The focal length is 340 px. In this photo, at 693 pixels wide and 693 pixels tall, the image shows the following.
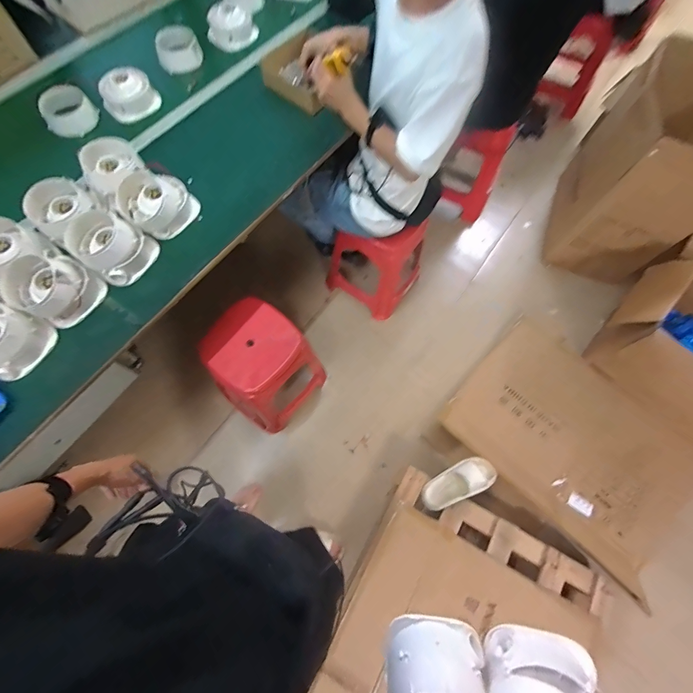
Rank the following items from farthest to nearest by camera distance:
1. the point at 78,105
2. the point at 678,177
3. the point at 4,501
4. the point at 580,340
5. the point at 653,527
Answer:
1. the point at 580,340
2. the point at 653,527
3. the point at 678,177
4. the point at 78,105
5. the point at 4,501

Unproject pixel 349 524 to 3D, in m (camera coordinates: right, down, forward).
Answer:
(0.012, 0.657, 1.269)

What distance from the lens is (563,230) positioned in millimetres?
1537

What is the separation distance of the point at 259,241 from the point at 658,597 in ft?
7.24

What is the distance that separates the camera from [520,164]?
6.215 feet

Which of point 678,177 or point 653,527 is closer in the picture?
point 678,177

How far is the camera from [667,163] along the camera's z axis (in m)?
1.14

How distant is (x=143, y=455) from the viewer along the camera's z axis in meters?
1.36

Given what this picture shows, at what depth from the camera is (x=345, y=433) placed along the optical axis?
1.40m

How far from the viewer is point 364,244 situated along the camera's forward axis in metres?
1.28

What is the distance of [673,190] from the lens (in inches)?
47.48

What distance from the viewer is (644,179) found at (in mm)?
1205

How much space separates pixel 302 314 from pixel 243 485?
0.76 metres

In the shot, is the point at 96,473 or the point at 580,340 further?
the point at 580,340

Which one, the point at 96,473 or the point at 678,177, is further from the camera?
the point at 678,177

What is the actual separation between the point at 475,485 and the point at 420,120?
107.8 centimetres

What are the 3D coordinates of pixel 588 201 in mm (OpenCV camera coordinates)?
(963, -577, 1370)

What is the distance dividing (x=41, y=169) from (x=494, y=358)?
1.67m

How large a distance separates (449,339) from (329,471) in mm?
769

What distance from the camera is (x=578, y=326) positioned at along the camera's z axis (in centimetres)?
157.9

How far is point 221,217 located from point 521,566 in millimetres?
1431

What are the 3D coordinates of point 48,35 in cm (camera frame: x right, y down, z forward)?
(-90.0, -94.1, 104.1)

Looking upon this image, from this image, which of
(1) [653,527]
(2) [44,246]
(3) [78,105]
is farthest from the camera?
(1) [653,527]
